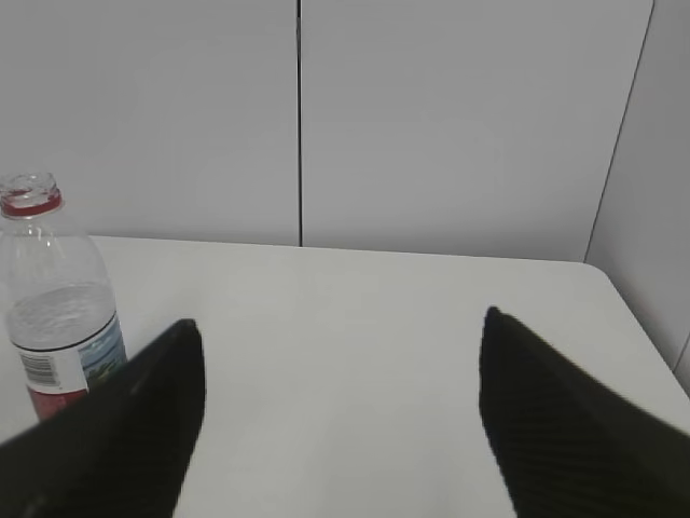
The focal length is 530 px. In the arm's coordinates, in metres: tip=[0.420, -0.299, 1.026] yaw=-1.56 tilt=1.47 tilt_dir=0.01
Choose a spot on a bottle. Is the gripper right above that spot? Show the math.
Bottle: pixel (53, 303)
Spot straight below the gripper: below the picture
Error right in the picture ≈ -0.171 m
Error up in the picture ≈ 0.178 m
Picture right, in the arm's axes = (cos(yaw), sin(yaw)) = (cos(-1.56), sin(-1.56)) = (0.011, -1.000)
Picture up, in the arm's axes = (-sin(yaw), cos(yaw)) = (1.000, 0.011)
Move = error right × picture right + error up × picture up = -0.171 × (0.011, -1.000) + 0.178 × (1.000, 0.011) = (0.176, 0.173) m
Target = tip + move = (0.420, -0.299) + (0.176, 0.173) = (0.596, -0.126) m
Distance to move = √(0.176² + 0.173²) = 0.247 m
Lined up (within 0.02 m)? 0.247 ≥ 0.02, so no
